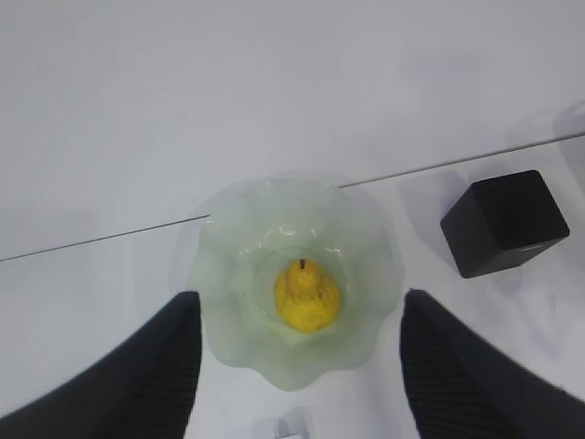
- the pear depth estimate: 0.44 m
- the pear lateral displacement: 0.01 m to the right
